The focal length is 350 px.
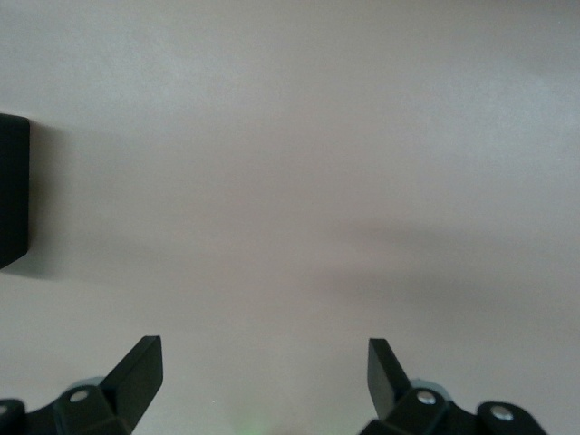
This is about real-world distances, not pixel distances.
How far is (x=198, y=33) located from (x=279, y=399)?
0.615 meters

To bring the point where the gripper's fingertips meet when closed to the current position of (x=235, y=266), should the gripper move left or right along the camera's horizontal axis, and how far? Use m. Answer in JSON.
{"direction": "left", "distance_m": 0.082}

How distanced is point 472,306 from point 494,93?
341mm

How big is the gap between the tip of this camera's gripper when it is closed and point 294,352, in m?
0.477

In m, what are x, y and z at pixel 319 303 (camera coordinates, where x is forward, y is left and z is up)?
(0.586, -0.045, -0.141)

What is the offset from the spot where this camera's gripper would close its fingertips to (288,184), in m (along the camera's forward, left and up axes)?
(0.378, -0.005, 0.113)

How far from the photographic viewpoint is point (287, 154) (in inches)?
20.94

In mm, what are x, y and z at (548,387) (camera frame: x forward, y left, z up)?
(619, -456, -300)

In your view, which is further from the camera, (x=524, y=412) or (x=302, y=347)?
(x=302, y=347)

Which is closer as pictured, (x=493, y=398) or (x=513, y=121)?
(x=513, y=121)

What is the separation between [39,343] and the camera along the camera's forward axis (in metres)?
0.609

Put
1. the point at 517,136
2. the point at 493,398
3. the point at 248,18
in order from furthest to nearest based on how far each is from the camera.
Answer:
the point at 493,398
the point at 517,136
the point at 248,18

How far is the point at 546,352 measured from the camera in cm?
60.4

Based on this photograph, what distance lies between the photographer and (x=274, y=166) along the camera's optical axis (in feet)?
1.759

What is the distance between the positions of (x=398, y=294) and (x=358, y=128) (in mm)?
278

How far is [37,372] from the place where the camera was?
2.039ft

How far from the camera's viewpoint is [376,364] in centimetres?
13.6

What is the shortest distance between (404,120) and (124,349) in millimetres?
600

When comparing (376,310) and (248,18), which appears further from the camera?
(376,310)

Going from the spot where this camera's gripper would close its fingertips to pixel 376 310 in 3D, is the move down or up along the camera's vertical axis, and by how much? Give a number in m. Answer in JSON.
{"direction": "down", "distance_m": 0.094}

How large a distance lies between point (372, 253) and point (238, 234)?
0.216 metres

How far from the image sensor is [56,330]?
602 millimetres

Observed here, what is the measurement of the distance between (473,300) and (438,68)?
37.5 centimetres

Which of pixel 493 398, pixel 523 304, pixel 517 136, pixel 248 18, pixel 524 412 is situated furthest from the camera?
pixel 493 398

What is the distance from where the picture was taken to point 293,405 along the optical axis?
63.3 cm

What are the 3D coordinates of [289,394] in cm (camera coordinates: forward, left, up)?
(62.7, 0.5, -31.6)

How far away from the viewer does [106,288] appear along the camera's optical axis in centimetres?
58.4
